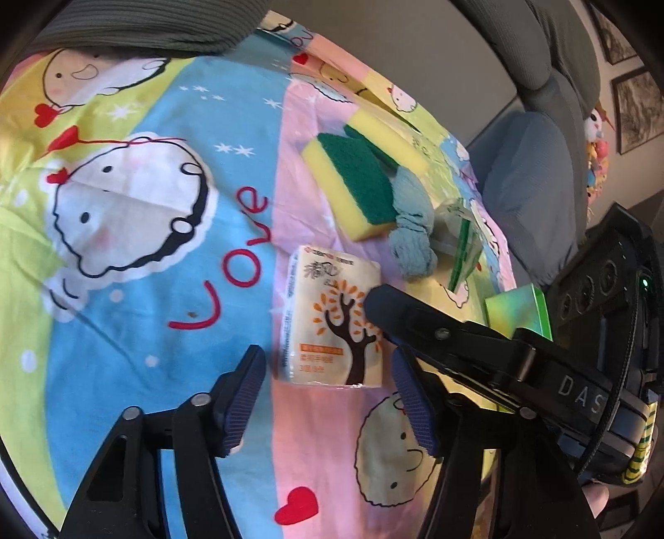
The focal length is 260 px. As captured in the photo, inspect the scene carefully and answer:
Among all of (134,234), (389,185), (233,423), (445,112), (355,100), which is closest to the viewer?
(233,423)

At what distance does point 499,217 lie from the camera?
518 mm

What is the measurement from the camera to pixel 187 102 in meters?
0.15

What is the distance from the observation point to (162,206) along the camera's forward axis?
0.12 meters

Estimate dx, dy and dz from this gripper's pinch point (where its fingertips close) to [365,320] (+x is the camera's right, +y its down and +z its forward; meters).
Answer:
(0.020, -0.015, 0.005)

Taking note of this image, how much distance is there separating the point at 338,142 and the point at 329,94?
0.17 meters

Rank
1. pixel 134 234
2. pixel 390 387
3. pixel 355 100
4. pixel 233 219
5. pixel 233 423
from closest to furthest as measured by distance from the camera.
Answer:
pixel 233 423 < pixel 134 234 < pixel 233 219 < pixel 390 387 < pixel 355 100

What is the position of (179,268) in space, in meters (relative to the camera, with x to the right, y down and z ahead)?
(-0.076, -0.007, 0.115)

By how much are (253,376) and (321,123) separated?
256mm

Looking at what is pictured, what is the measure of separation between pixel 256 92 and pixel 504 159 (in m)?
0.59

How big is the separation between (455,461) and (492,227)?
635mm

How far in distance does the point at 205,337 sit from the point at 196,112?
17.6cm

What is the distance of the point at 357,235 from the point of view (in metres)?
0.18

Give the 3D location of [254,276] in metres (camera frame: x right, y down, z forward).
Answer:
(-0.041, -0.004, 0.137)

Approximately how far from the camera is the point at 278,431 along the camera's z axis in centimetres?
11.3

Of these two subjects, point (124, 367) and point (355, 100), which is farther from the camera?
point (355, 100)

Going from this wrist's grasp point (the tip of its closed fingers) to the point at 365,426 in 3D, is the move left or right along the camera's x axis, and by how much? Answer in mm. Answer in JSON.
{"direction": "right", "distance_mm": 23}

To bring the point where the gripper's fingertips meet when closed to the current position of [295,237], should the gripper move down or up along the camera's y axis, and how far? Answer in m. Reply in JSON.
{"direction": "up", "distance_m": 0.064}

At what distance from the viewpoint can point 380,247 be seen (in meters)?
0.21

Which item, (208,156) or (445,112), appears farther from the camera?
(445,112)

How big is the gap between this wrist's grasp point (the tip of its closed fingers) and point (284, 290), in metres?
0.04

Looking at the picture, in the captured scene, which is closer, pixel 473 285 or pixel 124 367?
pixel 124 367

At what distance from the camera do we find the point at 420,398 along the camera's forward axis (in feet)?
0.25

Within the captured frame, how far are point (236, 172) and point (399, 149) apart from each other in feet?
0.50

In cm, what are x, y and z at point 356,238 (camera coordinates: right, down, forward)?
(2.0, -3.3, 18.7)

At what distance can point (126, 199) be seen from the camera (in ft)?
0.34

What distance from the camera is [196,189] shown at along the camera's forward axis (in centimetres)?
12.8
